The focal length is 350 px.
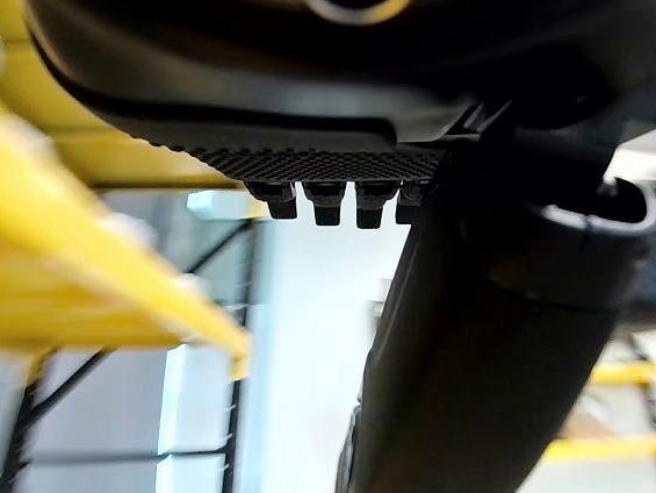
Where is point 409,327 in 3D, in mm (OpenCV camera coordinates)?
(15, 15, 64)

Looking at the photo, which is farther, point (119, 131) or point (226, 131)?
point (119, 131)

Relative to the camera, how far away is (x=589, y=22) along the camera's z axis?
0.042m

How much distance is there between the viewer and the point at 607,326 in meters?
0.053

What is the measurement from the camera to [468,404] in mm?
59

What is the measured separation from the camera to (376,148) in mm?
65

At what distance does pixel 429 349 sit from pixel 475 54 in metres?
0.046

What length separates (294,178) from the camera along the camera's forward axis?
0.313 feet

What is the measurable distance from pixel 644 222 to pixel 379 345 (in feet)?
0.167

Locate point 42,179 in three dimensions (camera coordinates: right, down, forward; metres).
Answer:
(-0.129, -0.030, 0.170)

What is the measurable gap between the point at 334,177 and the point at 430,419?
60 mm

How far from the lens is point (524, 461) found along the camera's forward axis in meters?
0.066

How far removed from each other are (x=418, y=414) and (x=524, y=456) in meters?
0.023

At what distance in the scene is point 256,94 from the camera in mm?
56

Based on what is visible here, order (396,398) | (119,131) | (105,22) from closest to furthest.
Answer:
(105,22)
(396,398)
(119,131)

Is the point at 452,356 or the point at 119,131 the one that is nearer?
the point at 452,356

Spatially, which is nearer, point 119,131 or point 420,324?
point 420,324

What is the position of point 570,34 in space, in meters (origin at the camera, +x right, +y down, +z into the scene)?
(0.031, -0.027, 0.043)

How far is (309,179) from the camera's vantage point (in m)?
0.099

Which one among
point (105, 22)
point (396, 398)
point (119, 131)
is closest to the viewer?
point (105, 22)

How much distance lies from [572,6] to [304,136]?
4.2cm

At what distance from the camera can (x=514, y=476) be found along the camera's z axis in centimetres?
6.8
